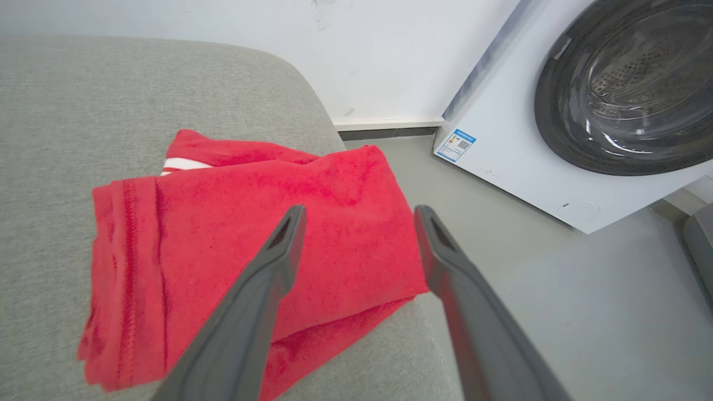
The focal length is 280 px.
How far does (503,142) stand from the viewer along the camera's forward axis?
861 millimetres

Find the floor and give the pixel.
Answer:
(557, 290)

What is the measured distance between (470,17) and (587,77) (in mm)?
321

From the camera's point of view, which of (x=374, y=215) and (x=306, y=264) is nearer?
(x=306, y=264)

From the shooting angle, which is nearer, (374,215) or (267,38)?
(374,215)

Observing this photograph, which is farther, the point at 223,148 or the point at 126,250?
the point at 223,148

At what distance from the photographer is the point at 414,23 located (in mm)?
639

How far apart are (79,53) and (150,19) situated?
22.3 cm

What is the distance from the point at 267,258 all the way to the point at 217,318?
2.1 centimetres

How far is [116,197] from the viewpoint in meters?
0.157

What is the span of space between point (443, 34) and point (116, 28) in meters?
0.696

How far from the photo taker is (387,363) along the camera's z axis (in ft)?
0.610

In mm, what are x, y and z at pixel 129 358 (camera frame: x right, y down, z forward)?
(-102, 73, 117)

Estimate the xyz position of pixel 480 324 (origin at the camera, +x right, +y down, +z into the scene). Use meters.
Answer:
(0.029, 0.030, 0.063)

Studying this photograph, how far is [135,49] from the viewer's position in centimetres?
28.6

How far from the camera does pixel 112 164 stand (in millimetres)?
194

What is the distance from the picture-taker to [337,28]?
0.568 m

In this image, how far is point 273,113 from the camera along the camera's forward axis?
0.306m

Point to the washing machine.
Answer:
(557,139)
